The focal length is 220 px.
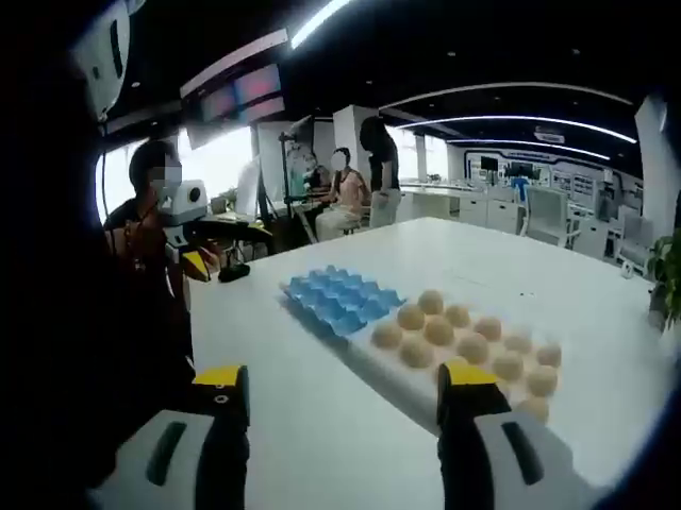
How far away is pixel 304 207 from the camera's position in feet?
7.54

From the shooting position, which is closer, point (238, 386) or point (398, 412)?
point (238, 386)

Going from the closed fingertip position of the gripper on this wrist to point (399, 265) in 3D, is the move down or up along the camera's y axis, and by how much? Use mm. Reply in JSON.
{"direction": "up", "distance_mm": 46}

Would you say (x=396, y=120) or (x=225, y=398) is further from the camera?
(x=396, y=120)

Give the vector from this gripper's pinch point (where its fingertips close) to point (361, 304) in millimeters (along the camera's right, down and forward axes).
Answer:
(20, 19, 256)

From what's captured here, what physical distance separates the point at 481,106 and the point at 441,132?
8.077ft

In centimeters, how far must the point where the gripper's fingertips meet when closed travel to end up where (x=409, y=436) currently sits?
14.4

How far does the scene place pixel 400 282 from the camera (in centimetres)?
50.4

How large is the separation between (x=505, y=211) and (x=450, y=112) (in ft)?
11.80

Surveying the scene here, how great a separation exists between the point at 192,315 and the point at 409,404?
1.529 feet

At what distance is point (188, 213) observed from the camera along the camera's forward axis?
30.0 cm

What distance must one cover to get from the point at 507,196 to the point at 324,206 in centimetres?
223.5

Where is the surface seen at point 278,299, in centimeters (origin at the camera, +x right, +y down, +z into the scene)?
(-14.3, 8.2, 47.2)

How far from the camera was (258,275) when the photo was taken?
1.973 feet

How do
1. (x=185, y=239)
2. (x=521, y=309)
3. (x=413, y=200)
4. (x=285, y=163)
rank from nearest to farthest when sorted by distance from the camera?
(x=185, y=239) → (x=521, y=309) → (x=285, y=163) → (x=413, y=200)

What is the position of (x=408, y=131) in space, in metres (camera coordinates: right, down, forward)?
(1.868, -3.785, 5.497)

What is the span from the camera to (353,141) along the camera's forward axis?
4.00 metres

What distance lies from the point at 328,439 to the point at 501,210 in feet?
9.02

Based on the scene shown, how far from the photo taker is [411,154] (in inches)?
225.90

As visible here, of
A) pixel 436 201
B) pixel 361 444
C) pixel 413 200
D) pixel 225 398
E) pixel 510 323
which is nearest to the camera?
pixel 225 398

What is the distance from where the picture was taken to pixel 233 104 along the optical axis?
64.3 cm

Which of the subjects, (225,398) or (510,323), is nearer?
(225,398)

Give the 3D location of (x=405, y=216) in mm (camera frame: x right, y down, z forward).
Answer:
(957, -700, 3297)

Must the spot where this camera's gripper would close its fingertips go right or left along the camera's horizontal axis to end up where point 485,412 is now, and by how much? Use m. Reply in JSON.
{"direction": "right", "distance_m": 0.038}

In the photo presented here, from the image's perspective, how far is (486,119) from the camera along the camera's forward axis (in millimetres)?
4035

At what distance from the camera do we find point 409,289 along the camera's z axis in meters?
0.47

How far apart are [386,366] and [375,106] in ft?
17.09
